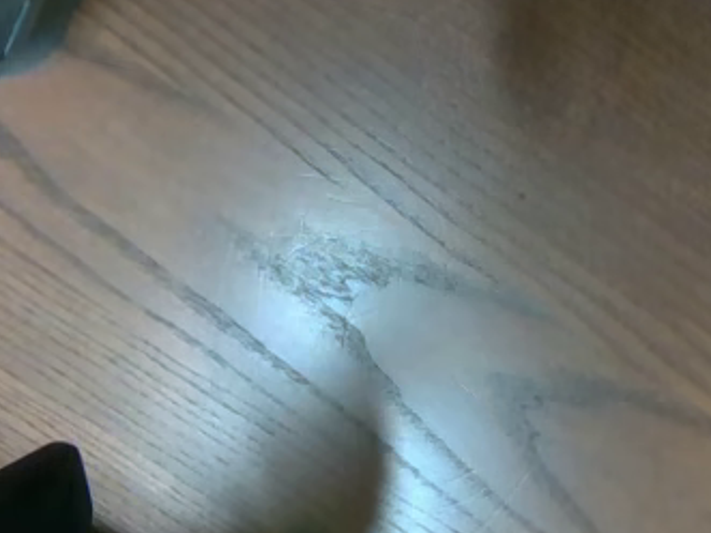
**Range to point (484, 142)? [cm] Leave out the unit.**
24.7

**How far off is point (499, 108) from whoever took this picture? [cm] Leave out the unit.**
24.3

**I'd like to know which is nearer the camera: point (54, 301) or point (583, 108).**
point (583, 108)

**How far is point (164, 359) from where the picture was taken? [cm] Leave out the unit.**
29.5

**Q: distance between point (411, 241) and point (54, 301)? [cm] Leave out the unit.**
15.0

**Estimate depth: point (411, 241). [cm] Leave out the unit.**
26.1

**is point (422, 183) further away than 40 cm from cam
Write 1 for yes and 0 for no.**
0

